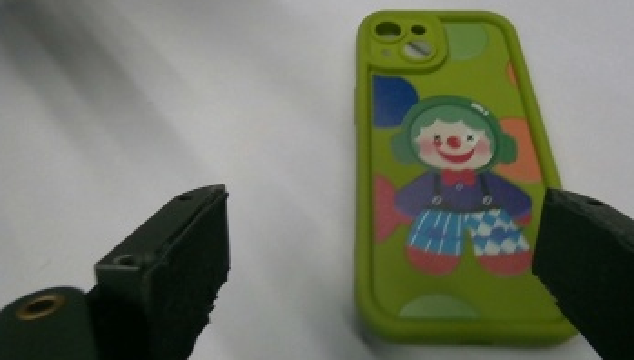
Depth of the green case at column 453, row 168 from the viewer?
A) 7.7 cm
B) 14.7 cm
B) 14.7 cm
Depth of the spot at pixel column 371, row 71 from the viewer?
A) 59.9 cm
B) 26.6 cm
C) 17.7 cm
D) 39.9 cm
C) 17.7 cm
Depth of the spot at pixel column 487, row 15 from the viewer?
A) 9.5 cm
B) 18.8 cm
B) 18.8 cm
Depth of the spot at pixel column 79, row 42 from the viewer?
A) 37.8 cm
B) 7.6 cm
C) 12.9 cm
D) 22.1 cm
D) 22.1 cm
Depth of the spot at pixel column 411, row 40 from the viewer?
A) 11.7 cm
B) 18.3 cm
B) 18.3 cm
